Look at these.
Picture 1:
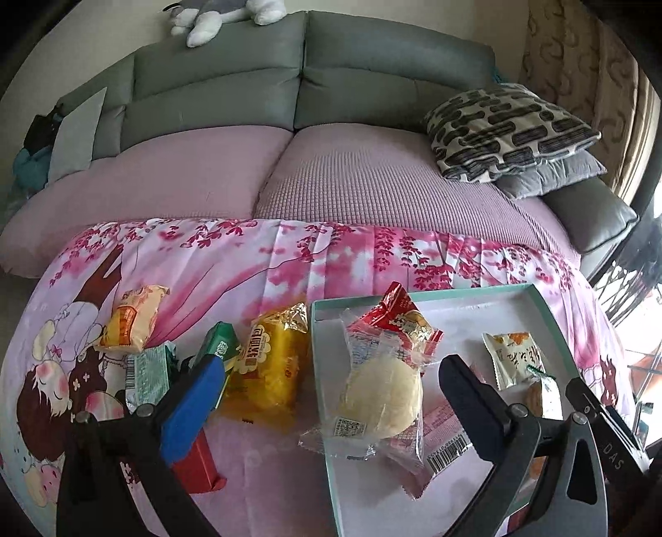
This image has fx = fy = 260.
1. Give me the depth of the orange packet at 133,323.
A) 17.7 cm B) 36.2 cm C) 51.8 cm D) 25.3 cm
A
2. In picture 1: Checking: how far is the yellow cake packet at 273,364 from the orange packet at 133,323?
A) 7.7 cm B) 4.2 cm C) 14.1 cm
C
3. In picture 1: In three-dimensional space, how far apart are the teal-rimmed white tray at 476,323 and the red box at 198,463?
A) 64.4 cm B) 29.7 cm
B
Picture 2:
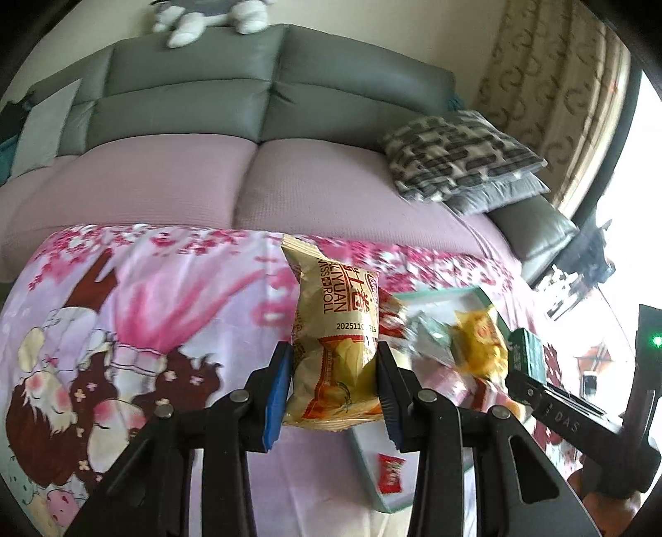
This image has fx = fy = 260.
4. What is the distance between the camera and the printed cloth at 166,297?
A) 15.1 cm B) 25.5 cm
B
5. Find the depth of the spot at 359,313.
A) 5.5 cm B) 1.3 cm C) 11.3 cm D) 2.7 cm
C
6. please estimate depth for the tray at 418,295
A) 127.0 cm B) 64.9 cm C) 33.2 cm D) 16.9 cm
C
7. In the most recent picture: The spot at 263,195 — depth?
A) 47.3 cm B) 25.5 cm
A
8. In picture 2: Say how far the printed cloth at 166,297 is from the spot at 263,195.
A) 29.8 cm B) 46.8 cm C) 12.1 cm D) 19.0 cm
A
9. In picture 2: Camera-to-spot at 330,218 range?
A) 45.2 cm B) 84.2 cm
A
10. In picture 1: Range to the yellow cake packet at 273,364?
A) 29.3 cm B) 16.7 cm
B
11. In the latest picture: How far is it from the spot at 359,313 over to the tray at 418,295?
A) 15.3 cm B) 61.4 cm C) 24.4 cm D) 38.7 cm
C
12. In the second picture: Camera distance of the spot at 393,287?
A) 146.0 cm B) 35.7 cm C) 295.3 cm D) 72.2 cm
B
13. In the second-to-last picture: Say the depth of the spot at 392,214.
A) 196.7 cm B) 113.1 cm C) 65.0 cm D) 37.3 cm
D
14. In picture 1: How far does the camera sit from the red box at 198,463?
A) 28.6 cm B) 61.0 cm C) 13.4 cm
C
